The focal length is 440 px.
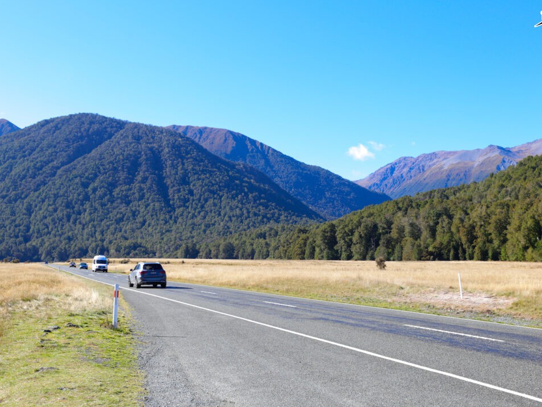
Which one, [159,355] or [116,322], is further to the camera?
[116,322]

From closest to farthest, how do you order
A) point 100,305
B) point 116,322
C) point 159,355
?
point 159,355 < point 116,322 < point 100,305

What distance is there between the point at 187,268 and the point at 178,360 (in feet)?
181

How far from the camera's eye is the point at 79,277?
4367 centimetres

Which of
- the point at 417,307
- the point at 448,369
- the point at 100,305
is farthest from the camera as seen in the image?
the point at 417,307

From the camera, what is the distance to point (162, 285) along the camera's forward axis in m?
32.6

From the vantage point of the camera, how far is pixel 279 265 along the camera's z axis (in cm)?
7391

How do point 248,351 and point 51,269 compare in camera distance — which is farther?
point 51,269

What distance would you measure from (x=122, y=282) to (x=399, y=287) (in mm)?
25280

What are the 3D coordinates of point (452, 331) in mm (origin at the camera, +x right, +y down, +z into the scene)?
(5185, 3657, 12403)

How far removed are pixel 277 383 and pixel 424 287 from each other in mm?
21987

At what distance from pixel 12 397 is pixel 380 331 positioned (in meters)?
9.05

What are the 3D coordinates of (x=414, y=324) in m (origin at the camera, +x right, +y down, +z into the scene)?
(4.52, 3.82, 13.63)

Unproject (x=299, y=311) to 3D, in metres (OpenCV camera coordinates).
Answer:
(1.14, 4.29, 17.26)

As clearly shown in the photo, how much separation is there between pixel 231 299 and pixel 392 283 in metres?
12.4

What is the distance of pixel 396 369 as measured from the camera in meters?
7.81

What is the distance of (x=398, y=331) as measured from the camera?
12.2 meters

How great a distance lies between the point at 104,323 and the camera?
1330 cm

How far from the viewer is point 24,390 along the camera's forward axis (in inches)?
253

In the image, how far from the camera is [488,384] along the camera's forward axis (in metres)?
6.78

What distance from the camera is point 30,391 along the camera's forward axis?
6.35 metres

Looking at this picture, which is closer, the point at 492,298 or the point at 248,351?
the point at 248,351

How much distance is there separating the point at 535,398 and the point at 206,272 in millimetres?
45689
